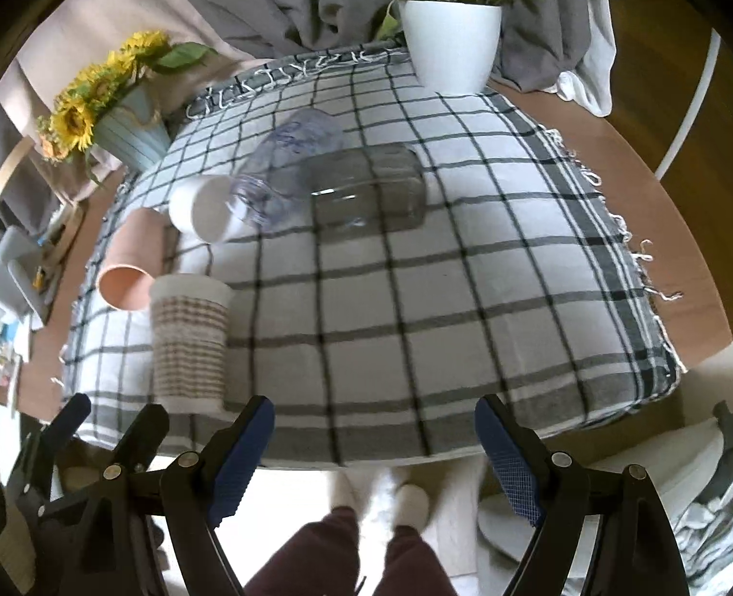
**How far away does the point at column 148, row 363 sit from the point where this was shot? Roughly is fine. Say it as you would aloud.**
Twenty-three centimetres

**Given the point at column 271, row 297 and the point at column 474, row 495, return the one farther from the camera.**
The point at column 474, row 495

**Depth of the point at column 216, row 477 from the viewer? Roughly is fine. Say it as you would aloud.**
Six centimetres

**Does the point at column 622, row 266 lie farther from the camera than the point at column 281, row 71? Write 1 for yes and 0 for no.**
0

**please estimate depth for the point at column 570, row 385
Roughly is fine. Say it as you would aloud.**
Seventeen centimetres

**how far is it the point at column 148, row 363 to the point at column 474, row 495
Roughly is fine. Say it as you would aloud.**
Ninety-three centimetres

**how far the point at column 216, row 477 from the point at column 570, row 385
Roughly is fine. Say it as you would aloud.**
Twenty-one centimetres

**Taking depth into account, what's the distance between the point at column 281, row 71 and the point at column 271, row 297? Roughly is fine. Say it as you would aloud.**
Forty-seven centimetres

